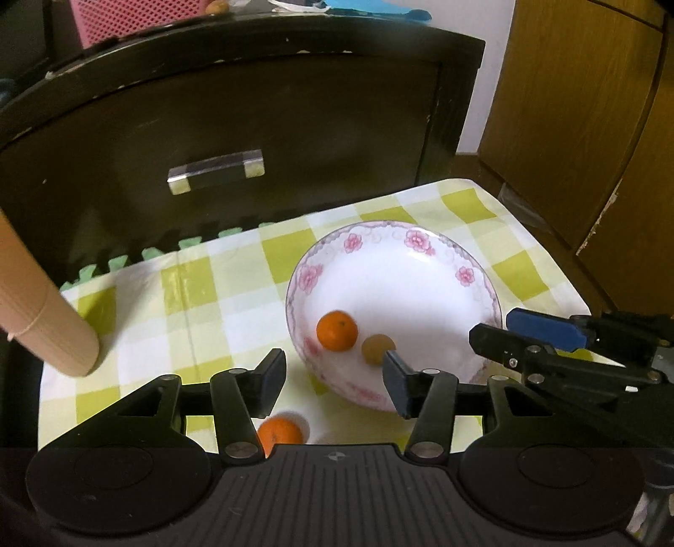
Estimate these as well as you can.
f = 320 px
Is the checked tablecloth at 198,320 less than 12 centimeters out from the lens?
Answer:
no
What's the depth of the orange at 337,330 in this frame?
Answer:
23.4 centimeters
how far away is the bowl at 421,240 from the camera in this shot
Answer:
29.8 centimeters
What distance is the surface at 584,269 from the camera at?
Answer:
57.5 centimeters
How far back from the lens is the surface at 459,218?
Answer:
34.3 centimeters
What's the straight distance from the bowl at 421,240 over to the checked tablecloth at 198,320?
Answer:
22.4 centimeters
